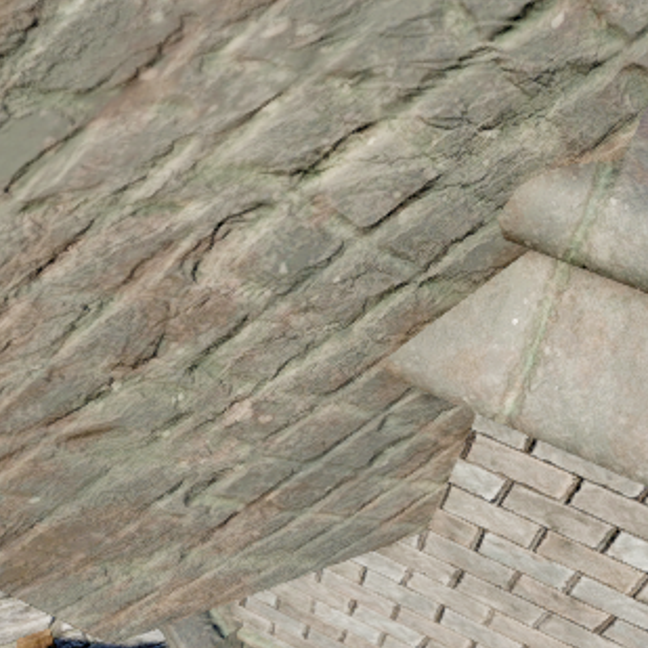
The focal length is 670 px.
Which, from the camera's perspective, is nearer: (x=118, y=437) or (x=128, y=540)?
(x=118, y=437)

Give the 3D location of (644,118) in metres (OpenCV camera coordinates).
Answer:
(0.64, -0.41, 1.24)

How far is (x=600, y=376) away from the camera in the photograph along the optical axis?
120 centimetres

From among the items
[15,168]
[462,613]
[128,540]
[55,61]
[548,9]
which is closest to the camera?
[55,61]

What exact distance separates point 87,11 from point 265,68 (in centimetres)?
20

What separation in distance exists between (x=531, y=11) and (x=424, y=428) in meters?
0.98

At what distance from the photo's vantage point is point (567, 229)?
107cm

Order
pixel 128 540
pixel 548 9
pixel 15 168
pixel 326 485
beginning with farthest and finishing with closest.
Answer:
pixel 326 485 > pixel 128 540 > pixel 548 9 > pixel 15 168

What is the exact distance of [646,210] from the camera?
103 cm

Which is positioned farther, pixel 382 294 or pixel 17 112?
pixel 382 294

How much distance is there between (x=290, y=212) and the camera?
0.95 meters

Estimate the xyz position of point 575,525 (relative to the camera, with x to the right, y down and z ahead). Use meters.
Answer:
(0.64, 0.49, 1.70)

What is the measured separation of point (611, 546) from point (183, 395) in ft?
3.84

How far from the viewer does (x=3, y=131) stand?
74 centimetres

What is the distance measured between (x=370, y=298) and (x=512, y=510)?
0.91 meters

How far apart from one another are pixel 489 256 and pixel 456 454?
0.69 m

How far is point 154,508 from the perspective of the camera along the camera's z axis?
1.39 meters

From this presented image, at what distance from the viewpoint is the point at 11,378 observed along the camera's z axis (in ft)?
3.30

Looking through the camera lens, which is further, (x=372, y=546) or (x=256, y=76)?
(x=372, y=546)

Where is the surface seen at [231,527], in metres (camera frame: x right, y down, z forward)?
(-0.19, 0.43, 1.55)

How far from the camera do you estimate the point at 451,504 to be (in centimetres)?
187

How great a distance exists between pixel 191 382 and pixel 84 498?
1.03 ft

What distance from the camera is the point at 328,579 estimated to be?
2448mm
